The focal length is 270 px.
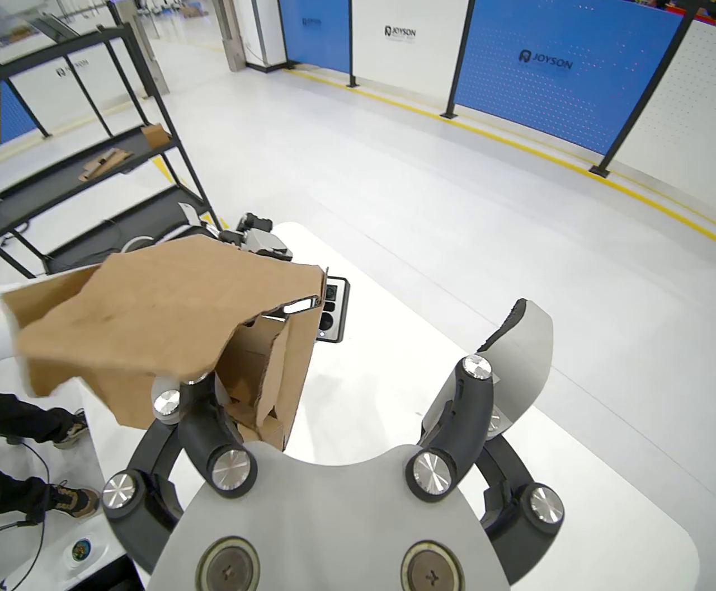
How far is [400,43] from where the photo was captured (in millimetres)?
2414

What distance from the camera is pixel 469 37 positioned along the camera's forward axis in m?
1.99

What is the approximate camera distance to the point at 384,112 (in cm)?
254.4

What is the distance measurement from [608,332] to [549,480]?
121.7 cm

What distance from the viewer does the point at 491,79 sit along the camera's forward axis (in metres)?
2.06

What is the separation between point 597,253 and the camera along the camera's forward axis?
138.8 cm

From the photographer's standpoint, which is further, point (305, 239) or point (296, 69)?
point (296, 69)

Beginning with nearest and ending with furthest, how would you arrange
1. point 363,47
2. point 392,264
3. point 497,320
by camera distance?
point 497,320, point 392,264, point 363,47

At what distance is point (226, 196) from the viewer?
1861mm

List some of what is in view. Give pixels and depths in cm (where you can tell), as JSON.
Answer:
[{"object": "black shelf rack", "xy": [84, 167], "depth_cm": 100.9}, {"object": "power strip", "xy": [333, 308]}]

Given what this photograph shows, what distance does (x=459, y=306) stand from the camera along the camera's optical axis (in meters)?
1.25

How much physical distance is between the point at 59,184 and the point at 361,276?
3.899 feet

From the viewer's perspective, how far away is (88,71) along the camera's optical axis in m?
2.56

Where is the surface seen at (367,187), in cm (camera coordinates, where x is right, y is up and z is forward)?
(18.9, 70.3, 182.3)

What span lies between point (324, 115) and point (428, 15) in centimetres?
122.2

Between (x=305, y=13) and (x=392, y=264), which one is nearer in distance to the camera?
(x=392, y=264)

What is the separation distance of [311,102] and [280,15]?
1.54 metres

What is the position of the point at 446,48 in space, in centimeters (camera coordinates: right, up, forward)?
(94.6, 211.2, 216.4)
